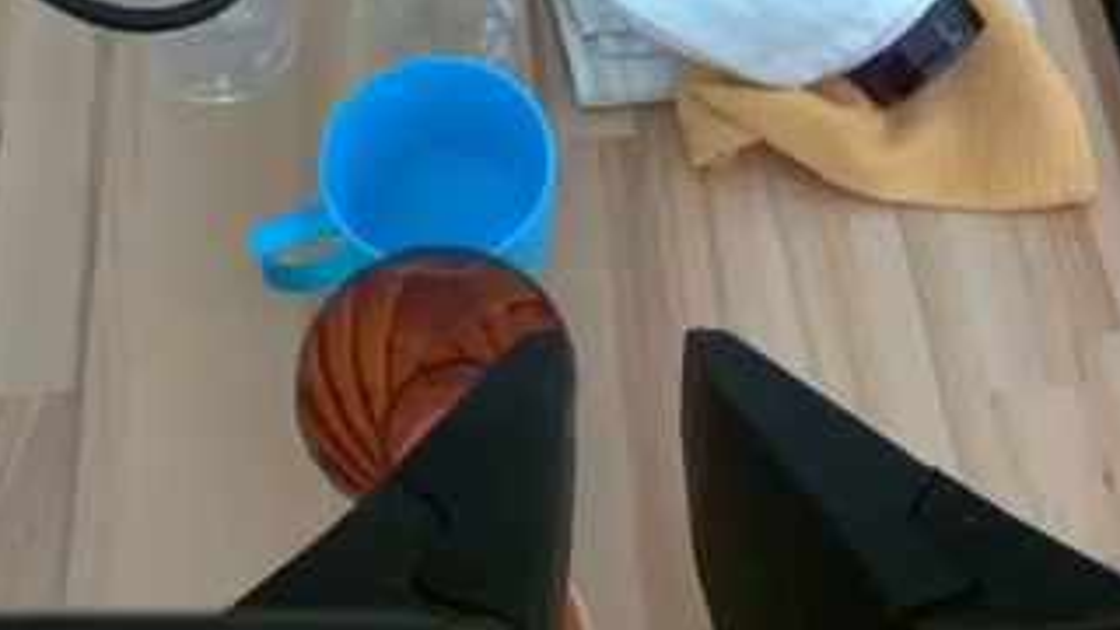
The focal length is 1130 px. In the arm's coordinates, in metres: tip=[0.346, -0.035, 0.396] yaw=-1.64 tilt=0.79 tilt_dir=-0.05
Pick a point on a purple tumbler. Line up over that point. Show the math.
Purple tumbler: pixel (908, 50)
Where the gripper would land: (578, 625)
Offset right in the image ≈ 0.153 m
Offset up in the image ≈ 0.238 m
Image right, in the arm's axes = (cos(yaw), sin(yaw)) = (cos(-1.64), sin(-1.64)) = (-0.069, -0.998)
Image up, in the arm's axes = (-sin(yaw), cos(yaw)) = (0.998, -0.069)
Move = offset right × image right + offset up × image up = 0.153 × (-0.069, -0.998) + 0.238 × (0.998, -0.069) = (0.227, -0.169) m
Target = tip + move = (0.346, -0.035) + (0.227, -0.169) = (0.573, -0.204) m
Length of the move = √(0.227² + (-0.169)²) = 0.283 m
Lined up before the move (within 0.02 m)? 0.283 ≥ 0.02, so no
